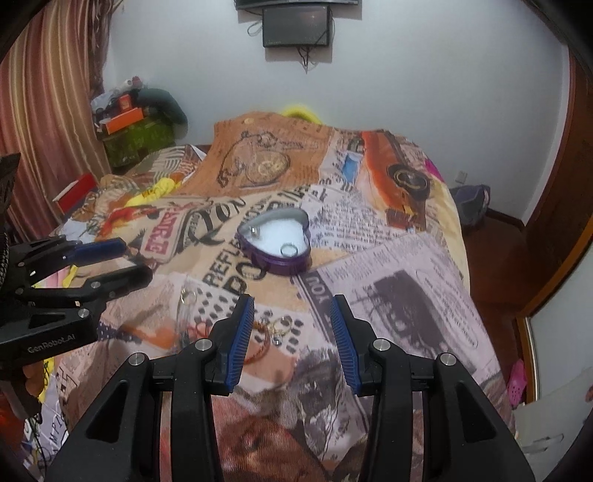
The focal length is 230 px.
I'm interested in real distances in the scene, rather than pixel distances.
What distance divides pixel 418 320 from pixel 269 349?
0.164m

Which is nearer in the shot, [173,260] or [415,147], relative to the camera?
[173,260]

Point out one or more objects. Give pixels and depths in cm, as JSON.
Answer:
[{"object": "heart-shaped tin", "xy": [276, 240], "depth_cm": 29.6}, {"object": "loose jewelry", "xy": [276, 330], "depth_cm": 22.1}]

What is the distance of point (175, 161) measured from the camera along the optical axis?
0.969 metres

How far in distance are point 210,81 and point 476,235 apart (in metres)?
2.142

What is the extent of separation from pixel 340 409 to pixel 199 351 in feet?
0.460

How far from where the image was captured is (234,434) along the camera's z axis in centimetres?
12.0

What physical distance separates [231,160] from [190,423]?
0.665 m

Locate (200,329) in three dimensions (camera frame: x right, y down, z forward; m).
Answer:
(-0.089, 0.086, 0.210)

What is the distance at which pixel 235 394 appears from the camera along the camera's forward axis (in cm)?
15.4

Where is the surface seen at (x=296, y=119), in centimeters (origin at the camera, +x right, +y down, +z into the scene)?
(3.0, -47.8, 78.4)

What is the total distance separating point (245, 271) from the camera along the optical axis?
0.285 metres

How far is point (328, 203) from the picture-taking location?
1.235 feet

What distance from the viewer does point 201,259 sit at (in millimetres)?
286

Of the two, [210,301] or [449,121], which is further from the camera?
[449,121]

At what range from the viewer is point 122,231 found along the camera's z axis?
34.7cm

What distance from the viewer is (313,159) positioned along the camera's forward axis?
58.5cm

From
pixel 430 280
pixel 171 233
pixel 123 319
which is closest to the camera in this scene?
pixel 123 319
